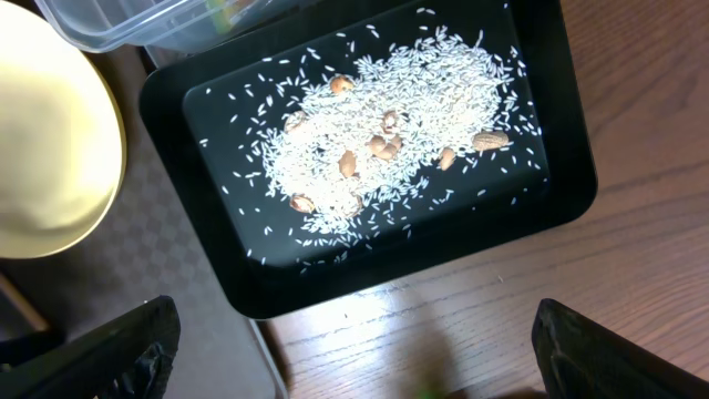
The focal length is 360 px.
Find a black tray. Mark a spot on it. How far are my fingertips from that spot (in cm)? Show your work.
Where the fingertips would meet: at (350, 330), depth ≈ 9.5 cm
Black tray: at (537, 197), depth ≈ 28.2 cm
Ahead = object depth − fingertip depth = 28.2 − 9.5 = 18.7 cm
Right of the fingertips ≈ 14.7 cm
Down from the fingertips ≈ -3.5 cm
Straight-line distance = √(ahead² + right² + down²) = √(18.7² + 14.7² + (-3.5)²) = 24.0 cm
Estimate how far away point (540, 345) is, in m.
0.093
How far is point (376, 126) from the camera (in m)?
0.270
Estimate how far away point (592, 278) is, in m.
0.302
